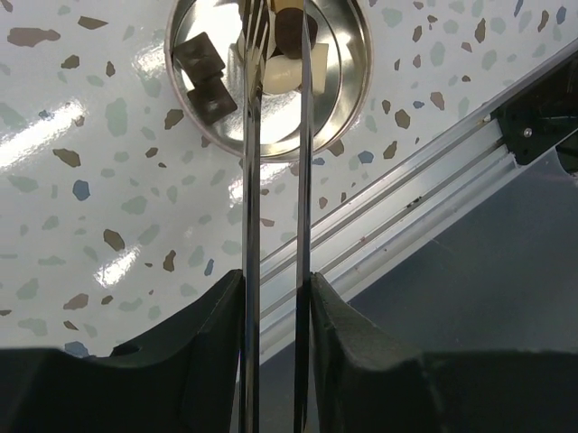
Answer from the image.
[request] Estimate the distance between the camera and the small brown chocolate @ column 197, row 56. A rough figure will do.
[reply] 24 cm from the camera.
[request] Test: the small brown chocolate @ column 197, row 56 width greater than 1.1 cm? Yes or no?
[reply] yes
